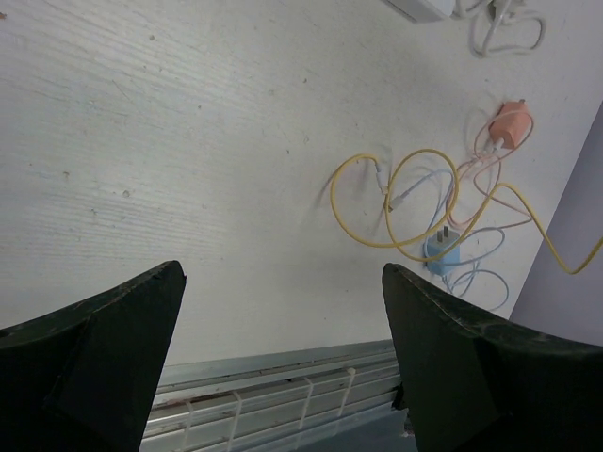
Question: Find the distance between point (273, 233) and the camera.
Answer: I'd say 314mm.

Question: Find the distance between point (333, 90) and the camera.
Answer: I'd say 302mm.

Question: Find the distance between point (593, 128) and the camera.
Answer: I'd say 703mm.

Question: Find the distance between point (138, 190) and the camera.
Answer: I'd say 236mm.

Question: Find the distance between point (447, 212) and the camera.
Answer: I'd say 461mm.

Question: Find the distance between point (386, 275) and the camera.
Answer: I'd say 146mm.

